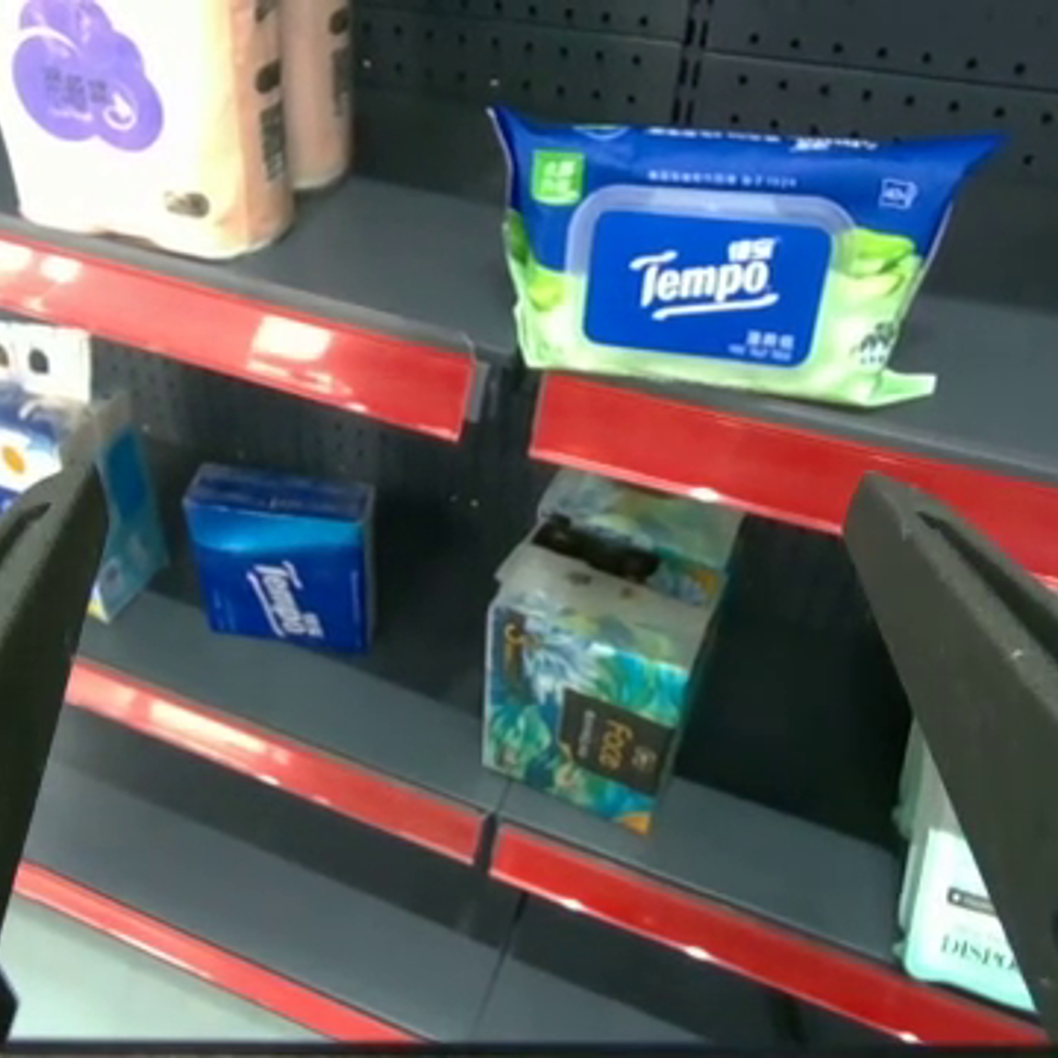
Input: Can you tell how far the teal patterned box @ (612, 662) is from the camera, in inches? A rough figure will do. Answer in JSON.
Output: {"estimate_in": 23}
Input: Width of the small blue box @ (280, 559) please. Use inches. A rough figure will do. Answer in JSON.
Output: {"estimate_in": 6}
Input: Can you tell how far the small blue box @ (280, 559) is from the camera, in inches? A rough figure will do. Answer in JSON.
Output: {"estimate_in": 30}
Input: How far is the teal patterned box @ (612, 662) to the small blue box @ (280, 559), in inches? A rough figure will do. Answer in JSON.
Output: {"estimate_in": 11}
